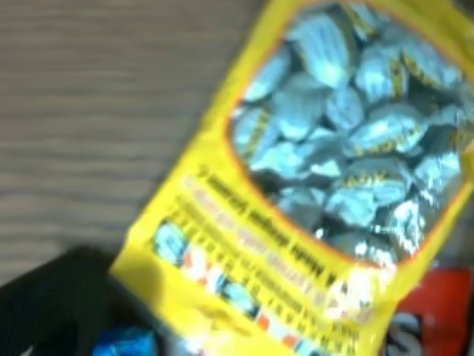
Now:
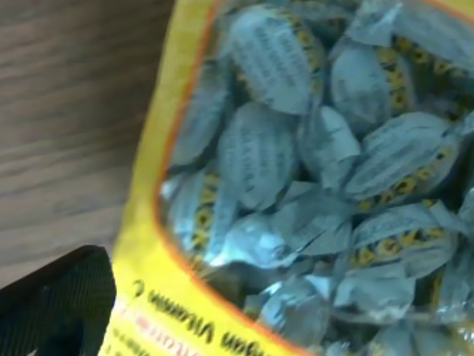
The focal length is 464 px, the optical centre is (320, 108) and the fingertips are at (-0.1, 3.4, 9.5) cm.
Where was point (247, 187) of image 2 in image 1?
[289, 124]
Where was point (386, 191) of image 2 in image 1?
[374, 146]
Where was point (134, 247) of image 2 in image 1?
[205, 144]
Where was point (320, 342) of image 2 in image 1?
[312, 227]
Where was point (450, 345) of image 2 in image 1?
[388, 248]
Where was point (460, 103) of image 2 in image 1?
[431, 105]
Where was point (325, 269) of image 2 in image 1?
[323, 187]
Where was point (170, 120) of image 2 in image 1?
[248, 70]
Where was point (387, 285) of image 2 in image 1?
[360, 203]
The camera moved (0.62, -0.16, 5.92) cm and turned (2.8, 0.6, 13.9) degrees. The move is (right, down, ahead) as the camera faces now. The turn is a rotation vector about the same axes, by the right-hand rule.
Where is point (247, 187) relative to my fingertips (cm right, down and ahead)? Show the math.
Same point in image 1: (289, 124)
Lens distortion: small
With the camera's turn undone = (289, 124) rotated by (-2.8, -0.6, -13.9) degrees = (292, 154)
Parallax in x = 292 - 247 = 45 px
Pixels from centre = 292 - 320 = -28 px
Depth = (focal length · move right - pixels from centre · move ahead) / parallax = (464 · 0.62 - (-28) · 5.92) / 45 = (287.68 - (-165.76)) / 45 = 453.44 / 45 = 10.1 cm
Right of the camera = (x - centre x) · depth / focal length = (247 - 320) · 10.1 / 464 = -1.6 cm
Down from the camera = (y - centre y) · depth / focal length = (187 - 108) · 10.1 / 464 = 1.7 cm
Offset = (right, down, depth) - fingertips = (-1.6, 1.7, 10.1) - (-0.1, 3.4, 9.5) = (-1.5, -1.7, 0.6) cm
Would the fingertips close on that exact spot? maybe
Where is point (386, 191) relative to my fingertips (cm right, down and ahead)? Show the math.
Same point in image 1: (374, 146)
Lens distortion: small
With the camera's turn undone = (374, 146) rotated by (-2.8, -0.6, -13.9) degrees = (380, 155)
Parallax in y = 155 - 191 = -36 px
Pixels from centre = 155 - 108 = 47 px
Depth = (focal length · move down - pixels from centre · move ahead) / parallax = (464 · (-0.16) - 47 · 5.92) / (-36) = (-74.24 - 278.24) / (-36) = -352.48 / (-36) = 9.8 cm
Right of the camera = (x - centre x) · depth / focal length = (386 - 320) · 9.8 / 464 = 1.4 cm
Down from the camera = (y - centre y) · depth / focal length = (191 - 108) · 9.8 / 464 = 1.8 cm
Offset = (right, down, depth) - fingertips = (1.4, 1.8, 9.8) - (-0.1, 3.4, 9.5) = (1.5, -1.6, 0.3) cm
Would the fingertips close on that exact spot? maybe
